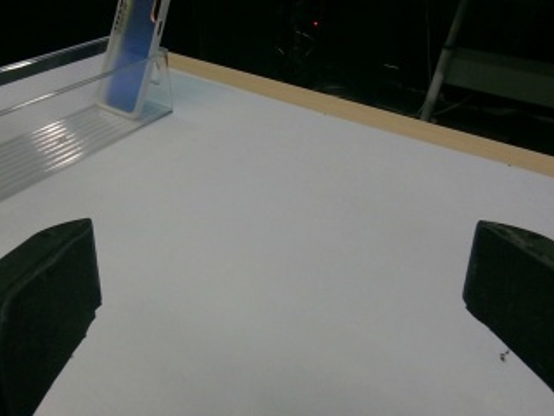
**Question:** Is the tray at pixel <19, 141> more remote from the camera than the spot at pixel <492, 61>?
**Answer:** No

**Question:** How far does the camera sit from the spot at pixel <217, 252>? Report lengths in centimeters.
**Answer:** 28.0 centimeters

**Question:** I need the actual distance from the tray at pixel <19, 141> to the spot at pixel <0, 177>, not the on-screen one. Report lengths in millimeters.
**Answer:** 67 millimeters

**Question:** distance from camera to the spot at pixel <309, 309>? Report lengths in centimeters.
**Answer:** 24.8 centimeters

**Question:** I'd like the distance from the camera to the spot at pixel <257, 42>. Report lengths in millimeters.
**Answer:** 1668 millimeters

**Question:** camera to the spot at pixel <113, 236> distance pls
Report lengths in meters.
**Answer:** 0.286 meters

